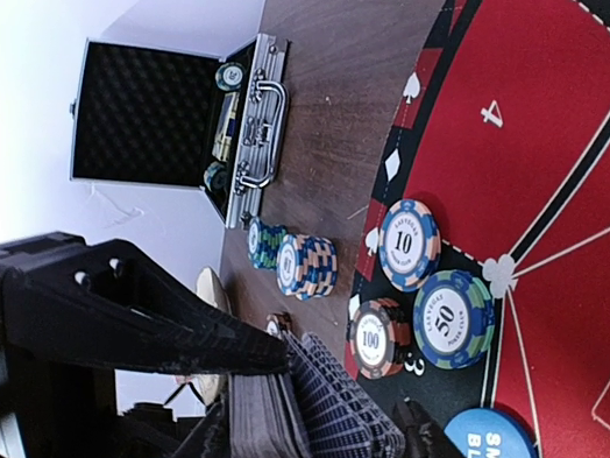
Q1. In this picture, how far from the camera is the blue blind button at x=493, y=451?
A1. around 4.7 in

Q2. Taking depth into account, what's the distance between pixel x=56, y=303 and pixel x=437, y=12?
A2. around 7.9 in

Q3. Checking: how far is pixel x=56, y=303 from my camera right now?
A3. around 3.4 in

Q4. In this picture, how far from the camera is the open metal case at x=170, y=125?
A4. around 21.4 in

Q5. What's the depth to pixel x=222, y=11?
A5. around 21.0 in

